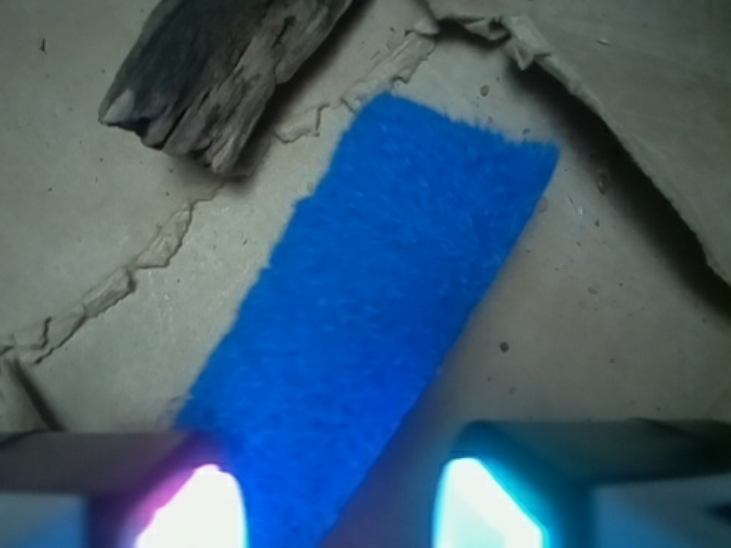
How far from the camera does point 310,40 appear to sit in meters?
0.083

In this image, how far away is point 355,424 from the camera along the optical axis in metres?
0.075

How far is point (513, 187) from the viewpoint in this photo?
8.5cm

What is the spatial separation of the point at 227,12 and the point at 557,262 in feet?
0.229

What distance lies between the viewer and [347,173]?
0.268 ft

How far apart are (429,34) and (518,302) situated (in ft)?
0.171

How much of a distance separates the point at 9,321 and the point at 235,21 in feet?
0.206

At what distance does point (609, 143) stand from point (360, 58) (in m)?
0.050

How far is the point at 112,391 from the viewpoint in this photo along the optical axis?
3.06 inches

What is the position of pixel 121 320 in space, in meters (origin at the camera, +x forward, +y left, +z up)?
(0.080, 0.042, -0.008)

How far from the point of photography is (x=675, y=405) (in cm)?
8.9

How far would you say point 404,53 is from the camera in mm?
92

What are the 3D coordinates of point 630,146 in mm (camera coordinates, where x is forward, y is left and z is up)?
(80, -43, 21)

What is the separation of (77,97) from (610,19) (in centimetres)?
10.3

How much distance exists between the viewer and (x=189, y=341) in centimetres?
8.1

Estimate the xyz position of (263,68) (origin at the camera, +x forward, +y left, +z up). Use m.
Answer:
(0.078, 0.016, 0.033)

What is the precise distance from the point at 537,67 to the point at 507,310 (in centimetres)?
4.7

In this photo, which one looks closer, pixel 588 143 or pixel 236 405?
pixel 236 405

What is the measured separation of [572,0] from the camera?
97mm
